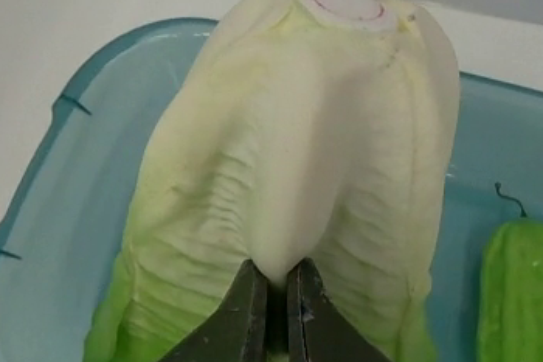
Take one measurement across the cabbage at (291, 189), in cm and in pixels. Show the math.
Actual size ≈ 7.3 cm
Edges: (139, 177), (441, 201)
Apparent size = √((441 − 139)² + (201 − 177)²) = 303 px
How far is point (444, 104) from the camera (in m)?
0.148
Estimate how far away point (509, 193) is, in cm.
38.5
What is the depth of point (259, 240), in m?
0.129
